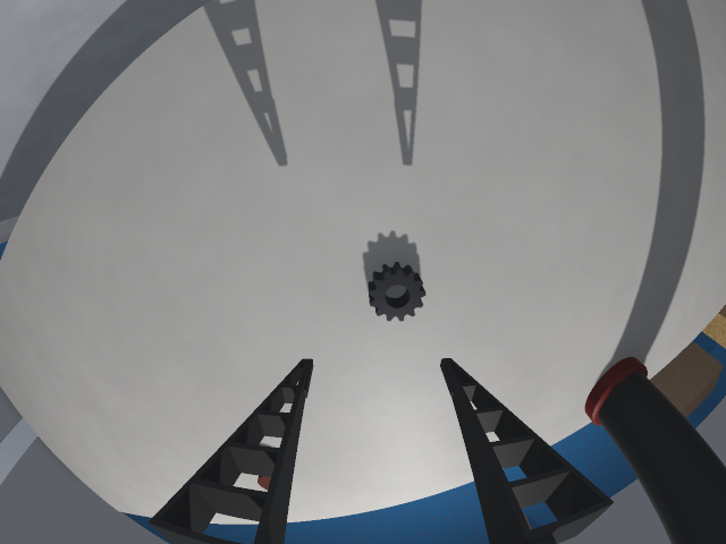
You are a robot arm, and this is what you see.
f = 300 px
Q: I'm trying to figure out if point [184, 295] or point [495, 93] is closer to the camera. Which?
A: Point [495, 93]
Q: Give the depth of point [700, 270] relative to the camera.
A: About 20.3 centimeters
Q: For this photo, is point [347, 408] or point [208, 195] closer to the camera?
A: Point [208, 195]
Q: Need depth of the gear at [401, 302] from the camera.
A: About 19.6 centimeters
Q: What's the camera depth reading for point [311, 347]?
A: About 21.6 centimeters
Q: distance from camera to point [537, 47]?
A: About 14.2 centimeters
